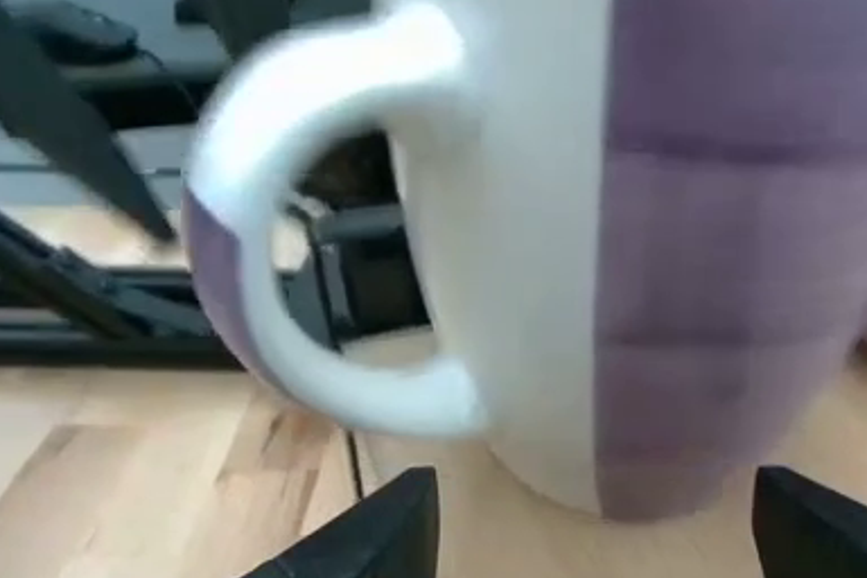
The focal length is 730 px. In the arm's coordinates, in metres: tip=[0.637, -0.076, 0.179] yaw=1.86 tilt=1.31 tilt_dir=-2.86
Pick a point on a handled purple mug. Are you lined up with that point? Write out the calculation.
Handled purple mug: at (723, 229)
Going straight down, the gripper lands at: (606, 490)
Offset right in the image ≈ 0.009 m
Offset up in the image ≈ -0.005 m (measured in the arm's xy plane; from this camera angle, the point appears above the landing spot)
Image right, in the arm's axes = (cos(yaw), sin(yaw)) = (cos(1.86), sin(1.86)) = (-0.285, 0.958)
Image up, in the arm's axes = (-sin(yaw), cos(yaw)) = (-0.958, -0.285)
Move = offset right × image right + offset up × image up = 0.009 × (-0.285, 0.958) + (-0.005) × (-0.958, -0.285) = (0.002, 0.010) m
New position = tip + move = (0.637, -0.076) + (0.002, 0.010) = (0.639, -0.066) m
Length of the move = √(0.002² + 0.010²) = 0.010 m
Lined up (within 0.02 m)? 0.010 < 0.02, so yes
